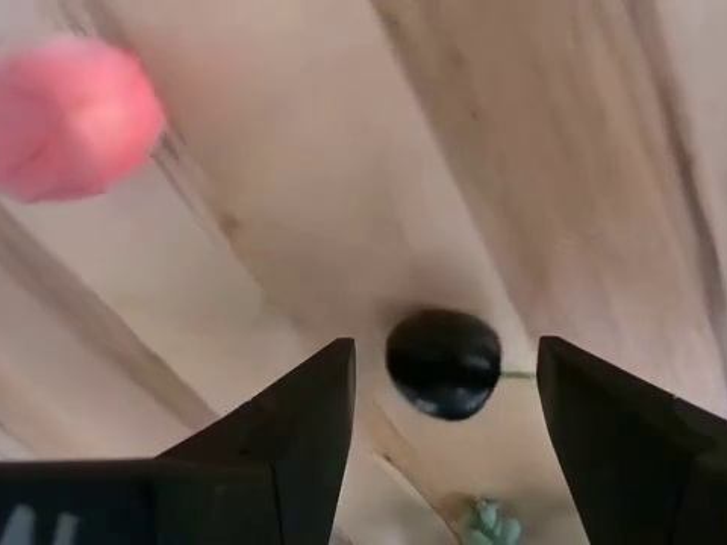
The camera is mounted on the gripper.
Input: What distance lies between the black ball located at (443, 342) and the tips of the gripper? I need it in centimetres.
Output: It's 0.4 cm.
